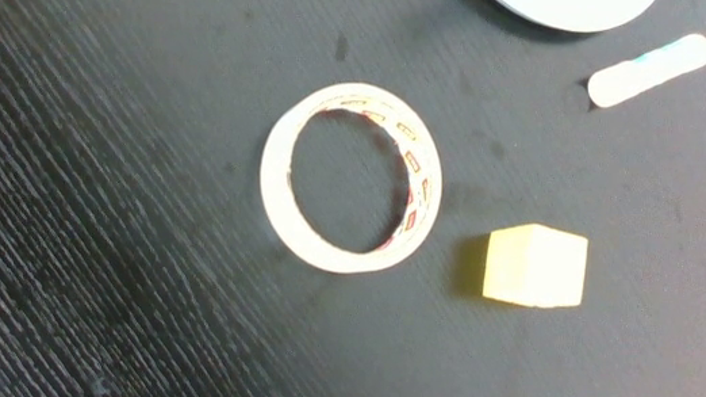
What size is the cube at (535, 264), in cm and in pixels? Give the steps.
Physical size ≈ 4.4 cm
Edges: (530, 305), (541, 226)
Size in the image = √((541 − 530)² + (305 − 226)²) = 80 px
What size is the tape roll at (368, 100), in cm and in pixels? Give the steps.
Physical size ≈ 10.0 cm
Edges: (343, 84), (358, 271)
Size in the image = √((358 − 343)² + (271 − 84)²) = 188 px
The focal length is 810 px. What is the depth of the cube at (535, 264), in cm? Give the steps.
Depth = focal length × physical size ÷ size in the image = 810 × 4.4 ÷ 80 = 44.6 cm
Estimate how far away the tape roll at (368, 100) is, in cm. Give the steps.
Depth = focal length × physical size ÷ size in the image = 810 × 10.0 ÷ 188 = 43.1 cm
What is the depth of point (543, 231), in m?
0.454
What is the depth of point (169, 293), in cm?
40.9
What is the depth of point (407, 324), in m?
0.462
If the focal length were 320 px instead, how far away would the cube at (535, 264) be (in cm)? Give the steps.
Depth = focal length × physical size ÷ size in the image = 320 × 4.4 ÷ 80 = 17.6 cm
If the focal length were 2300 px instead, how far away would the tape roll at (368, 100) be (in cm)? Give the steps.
Depth = focal length × physical size ÷ size in the image = 2300 × 10.0 ÷ 188 = 122.3 cm
